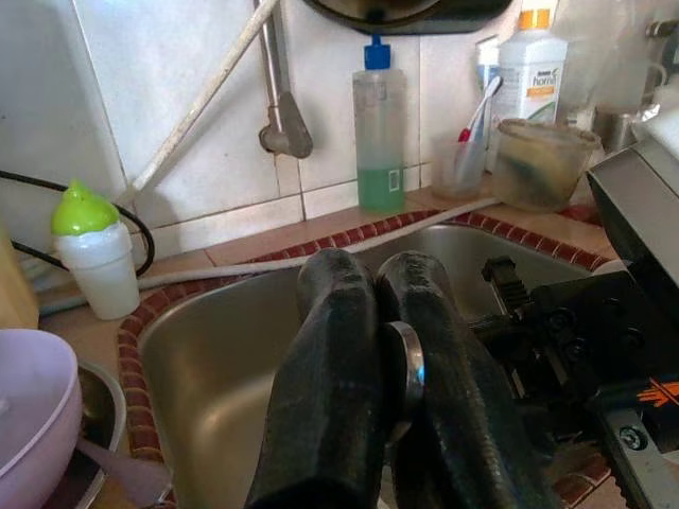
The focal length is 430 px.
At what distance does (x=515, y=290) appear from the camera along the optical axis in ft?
0.535

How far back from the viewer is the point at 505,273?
0.174 meters

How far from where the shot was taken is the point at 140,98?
417mm

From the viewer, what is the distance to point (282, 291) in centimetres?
46.1

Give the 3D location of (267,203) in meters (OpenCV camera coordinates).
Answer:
(-0.091, -0.062, 0.522)

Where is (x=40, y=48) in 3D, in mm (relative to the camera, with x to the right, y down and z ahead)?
(-260, -178, 368)

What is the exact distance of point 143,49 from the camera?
0.406 m

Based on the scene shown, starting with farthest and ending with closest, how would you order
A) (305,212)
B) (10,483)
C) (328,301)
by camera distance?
(305,212) → (10,483) → (328,301)

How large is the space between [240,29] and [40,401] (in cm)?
38.6

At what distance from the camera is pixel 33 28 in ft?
1.186

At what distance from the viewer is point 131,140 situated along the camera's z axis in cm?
42.4

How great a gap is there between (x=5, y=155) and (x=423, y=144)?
48.9 cm

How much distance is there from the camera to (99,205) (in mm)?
343

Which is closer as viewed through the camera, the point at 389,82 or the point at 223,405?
the point at 223,405

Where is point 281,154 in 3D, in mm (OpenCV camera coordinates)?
(-73, -120, 512)

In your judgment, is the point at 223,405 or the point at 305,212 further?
the point at 305,212

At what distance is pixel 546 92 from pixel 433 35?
18.2 centimetres

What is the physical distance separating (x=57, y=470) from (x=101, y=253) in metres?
0.192

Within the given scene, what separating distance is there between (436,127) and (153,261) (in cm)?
42.5

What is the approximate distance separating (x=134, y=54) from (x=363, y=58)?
26.3 cm

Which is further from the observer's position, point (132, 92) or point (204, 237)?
point (204, 237)

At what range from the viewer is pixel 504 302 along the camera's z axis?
0.161m

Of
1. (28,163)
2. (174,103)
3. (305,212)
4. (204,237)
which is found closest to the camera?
(28,163)
